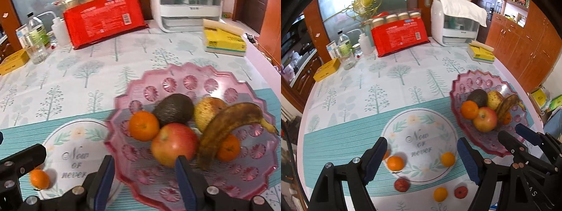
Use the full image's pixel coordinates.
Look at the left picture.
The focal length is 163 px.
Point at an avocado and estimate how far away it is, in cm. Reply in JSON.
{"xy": [173, 109], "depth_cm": 25.7}
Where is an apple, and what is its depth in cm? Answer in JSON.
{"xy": [174, 143], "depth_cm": 21.9}
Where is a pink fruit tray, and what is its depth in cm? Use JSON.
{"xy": [162, 202], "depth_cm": 17.1}
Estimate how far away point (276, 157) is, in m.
0.172
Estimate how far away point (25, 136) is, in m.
0.323
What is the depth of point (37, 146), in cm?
12.0
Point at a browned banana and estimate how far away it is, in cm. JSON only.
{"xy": [226, 127], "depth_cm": 20.4}
